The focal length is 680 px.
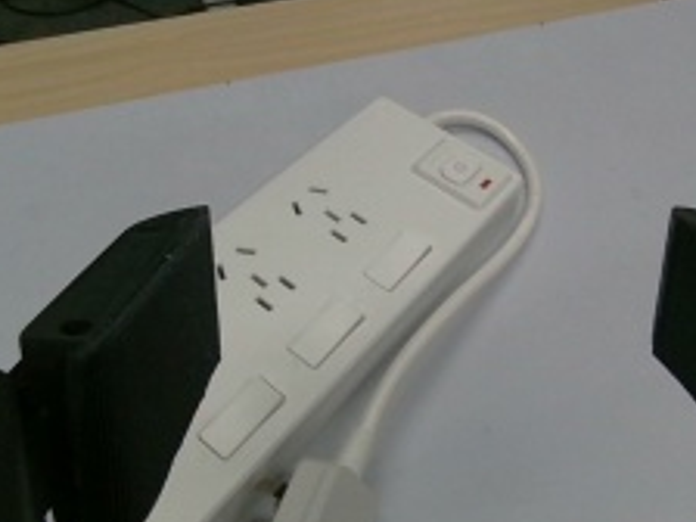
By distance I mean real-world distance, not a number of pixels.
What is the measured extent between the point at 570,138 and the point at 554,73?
55 millimetres

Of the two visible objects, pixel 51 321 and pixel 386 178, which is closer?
pixel 51 321

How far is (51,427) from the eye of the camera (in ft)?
0.245

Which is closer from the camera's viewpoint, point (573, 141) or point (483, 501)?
point (483, 501)

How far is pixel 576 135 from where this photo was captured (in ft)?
1.170

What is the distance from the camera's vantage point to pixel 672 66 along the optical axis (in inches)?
15.44

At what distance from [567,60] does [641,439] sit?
0.235 metres

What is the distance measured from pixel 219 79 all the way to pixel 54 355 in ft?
1.187

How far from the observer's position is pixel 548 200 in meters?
0.329

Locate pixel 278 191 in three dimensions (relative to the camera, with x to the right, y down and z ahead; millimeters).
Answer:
(-30, -31, 300)

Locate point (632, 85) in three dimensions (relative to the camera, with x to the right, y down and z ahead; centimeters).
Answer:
(16.7, -10.3, 38.1)

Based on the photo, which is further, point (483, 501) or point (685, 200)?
point (685, 200)

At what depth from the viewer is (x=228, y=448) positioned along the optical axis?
231 mm

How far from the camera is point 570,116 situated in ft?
1.195

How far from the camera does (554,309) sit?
0.291m

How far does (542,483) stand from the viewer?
0.810 ft

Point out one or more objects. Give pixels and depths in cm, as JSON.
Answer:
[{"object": "power strip", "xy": [318, 324], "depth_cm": 25.8}]
